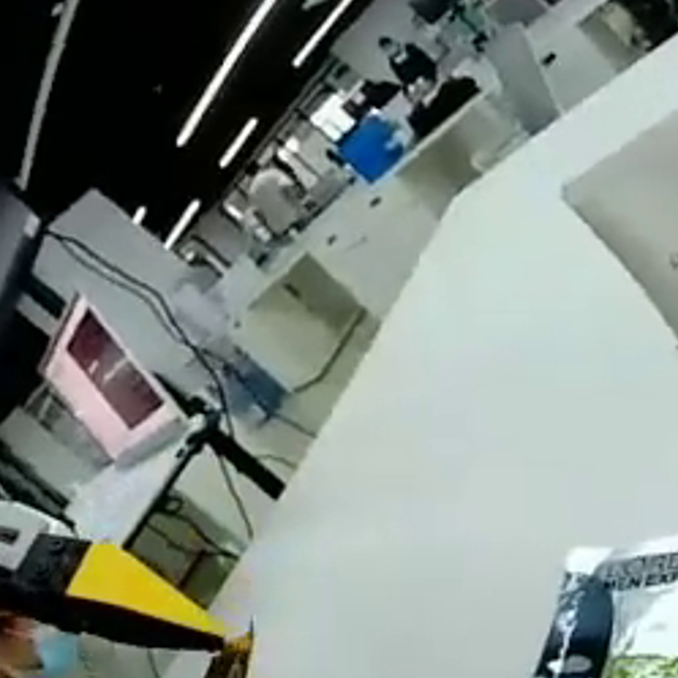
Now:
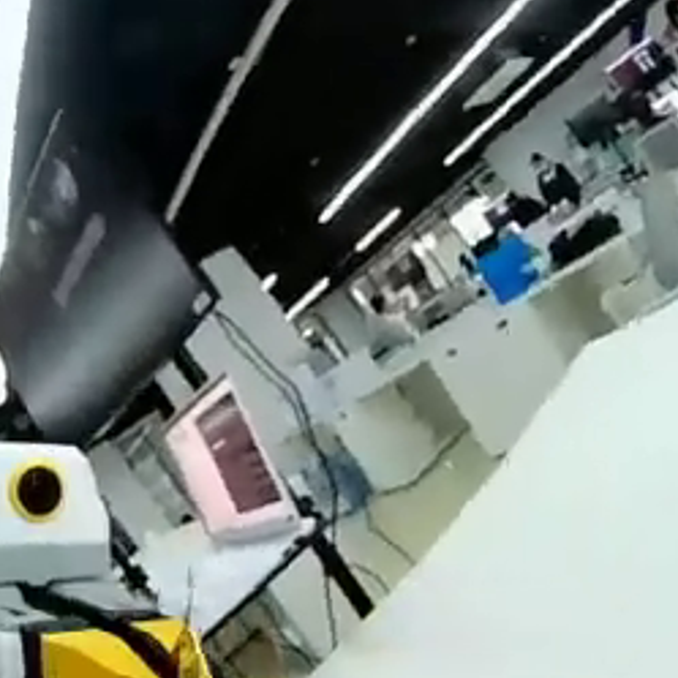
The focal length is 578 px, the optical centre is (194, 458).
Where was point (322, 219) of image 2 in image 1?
[179, 142]
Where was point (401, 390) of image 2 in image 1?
[291, 290]
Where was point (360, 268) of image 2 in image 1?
[229, 183]
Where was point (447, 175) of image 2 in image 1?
[299, 77]
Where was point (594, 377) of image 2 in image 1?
[467, 218]
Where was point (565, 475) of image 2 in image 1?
[447, 315]
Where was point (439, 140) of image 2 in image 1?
[283, 43]
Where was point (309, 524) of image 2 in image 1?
[198, 421]
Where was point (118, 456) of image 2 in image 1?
[32, 420]
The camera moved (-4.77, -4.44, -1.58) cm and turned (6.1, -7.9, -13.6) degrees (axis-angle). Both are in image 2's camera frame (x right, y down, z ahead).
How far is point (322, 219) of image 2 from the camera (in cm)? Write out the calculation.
In image 1: (179, 142)
Lens distortion: too large to triangulate
Depth by eye ≈ 506.1 cm
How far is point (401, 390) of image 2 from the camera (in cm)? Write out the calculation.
In image 1: (291, 290)
Lens distortion: too large to triangulate
Depth by eye ≈ 393.9 cm
